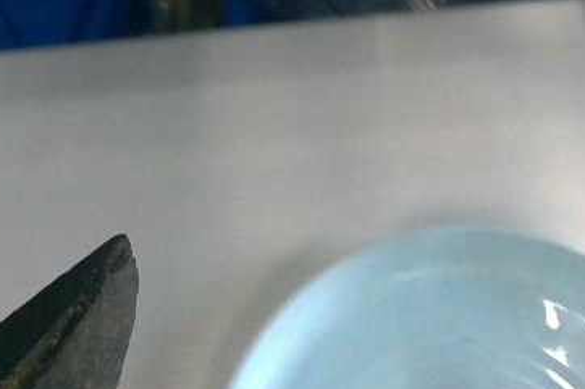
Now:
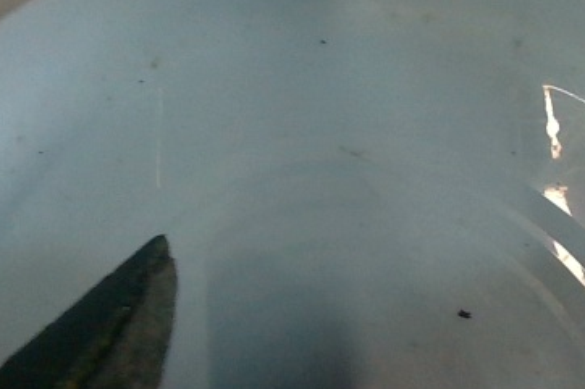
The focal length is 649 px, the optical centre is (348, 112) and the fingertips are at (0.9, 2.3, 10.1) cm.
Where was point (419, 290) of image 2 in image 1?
out of view
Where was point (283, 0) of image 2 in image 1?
[426, 264]
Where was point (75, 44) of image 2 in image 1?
[327, 289]
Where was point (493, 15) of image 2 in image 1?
[525, 270]
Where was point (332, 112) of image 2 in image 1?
[454, 319]
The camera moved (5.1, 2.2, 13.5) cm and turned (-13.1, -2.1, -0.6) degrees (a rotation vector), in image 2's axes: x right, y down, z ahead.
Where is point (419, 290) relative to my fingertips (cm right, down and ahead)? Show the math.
In image 1: out of view, so can't triangulate
Depth ≈ 10.5 cm
Right of the camera = (x − centre x) × depth / focal length = (419 − 348) × 10.5 / 649 = 1.1 cm
Down from the camera = (y − centre y) × depth / focal length = (290 − 112) × 10.5 / 649 = 2.9 cm
Offset = (right, down, depth) − fingertips = (1.1, 2.9, 10.5) − (0.9, 2.3, 10.1) = (0.2, 0.6, 0.4) cm
Would the fingertips close on that exact spot? yes
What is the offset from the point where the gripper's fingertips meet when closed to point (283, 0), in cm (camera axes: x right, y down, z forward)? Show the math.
In image 1: (426, 264)
Lens distortion: small
Without the rotation = (426, 264) rotated by (13.1, 2.1, 0.6) degrees = (447, 114)
Parallax in x = 447 − 283 = 164 px
Pixels from centre = 447 − 348 = 99 px
Depth = (focal length × move right − pixels from centre × move ahead) / parallax = (649 × 5.1 − 99 × 13.5) / 164 = (3309.9 − 1336.5) / 164 = 1973.4 / 164 = 12.0 cm
Right of the camera = (x − centre x) × depth / focal length = (283 − 348) × 12.0 / 649 = -1.2 cm
Down from the camera = (y − centre y) × depth / focal length = (0 − 112) × 12.0 / 649 = -2.1 cm
Offset = (right, down, depth) − fingertips = (-1.2, -2.1, 12.0) − (0.9, 2.3, 10.1) = (-2.1, -4.4, 1.9) cm
Would the fingertips close on that exact spot? no
